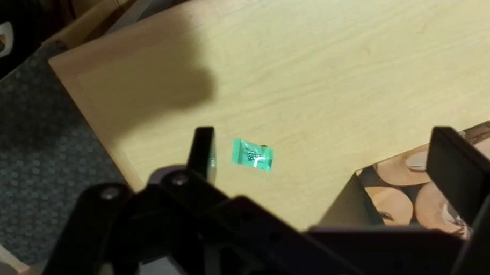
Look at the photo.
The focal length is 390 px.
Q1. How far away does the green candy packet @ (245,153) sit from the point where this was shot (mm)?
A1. 502

